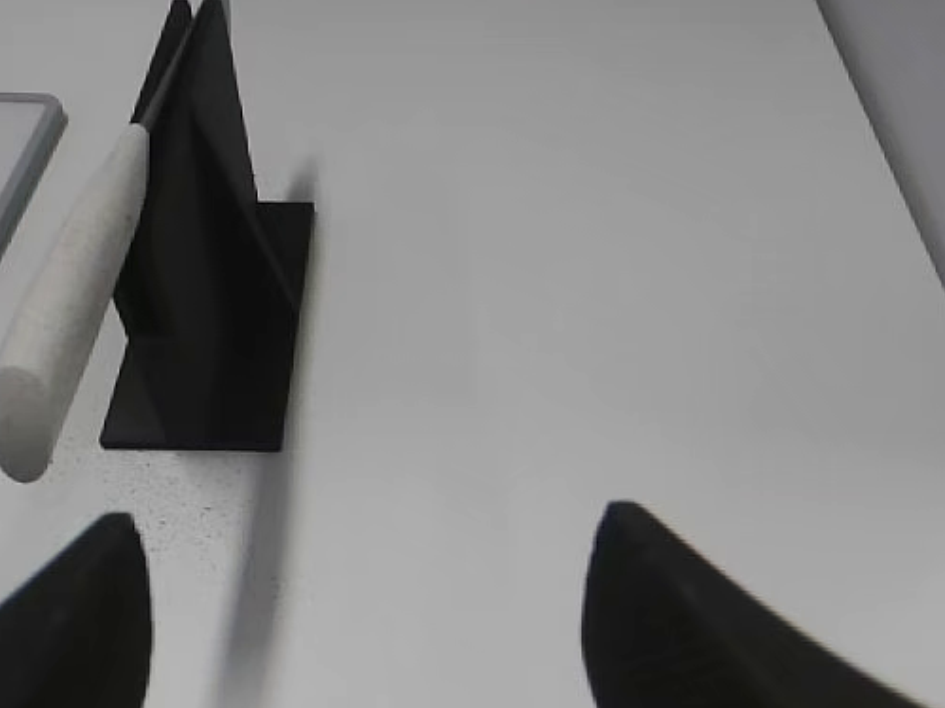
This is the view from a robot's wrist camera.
distant one of the stand seen at (213, 301), the handle seen at (69, 288): stand
width (the handle seen at (69, 288)) (cm): 2.1
distance between the stand seen at (213, 301) and the handle seen at (69, 288) (cm): 13.9
